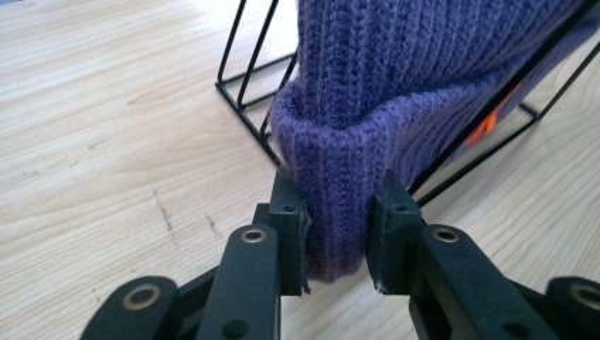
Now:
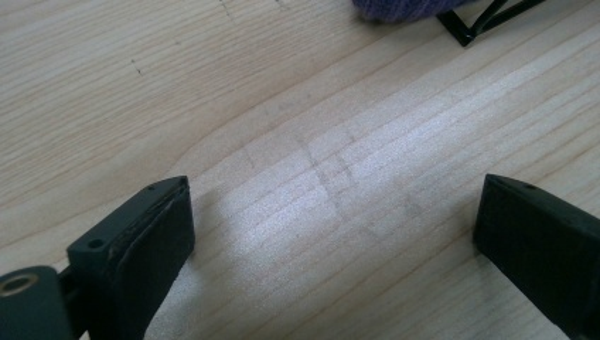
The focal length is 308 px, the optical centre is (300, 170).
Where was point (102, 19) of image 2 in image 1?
[71, 251]
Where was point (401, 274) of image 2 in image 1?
out of view
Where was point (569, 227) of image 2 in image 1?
on the gripper
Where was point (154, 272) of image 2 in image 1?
on the gripper
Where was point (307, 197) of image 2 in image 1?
out of view
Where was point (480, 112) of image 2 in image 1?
[362, 318]
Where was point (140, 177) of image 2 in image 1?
out of view
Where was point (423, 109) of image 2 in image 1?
[322, 319]
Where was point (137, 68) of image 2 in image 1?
[97, 296]
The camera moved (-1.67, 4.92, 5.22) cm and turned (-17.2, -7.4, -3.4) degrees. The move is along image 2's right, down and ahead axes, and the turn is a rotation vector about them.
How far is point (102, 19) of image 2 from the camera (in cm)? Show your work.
Same point in image 1: (71, 251)
Lens distortion: small
Without the rotation = (71, 251) rotated by (17.2, 7.4, 3.4) degrees = (131, 143)
Parallax in y = 143 - 19 = 124 px
Pixels from centre = 143 - 170 = -27 px
Depth = (focal length * move down - pixels from centre * move ahead) / parallax = (308 * 4.92 - (-27) * 5.22) / 124 = (1515.36 - (-140.94)) / 124 = 1656.3 / 124 = 13.4 cm
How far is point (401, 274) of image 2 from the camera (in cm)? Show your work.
Same point in image 1: out of view, so can't triangulate
Depth ~ 9.8 cm
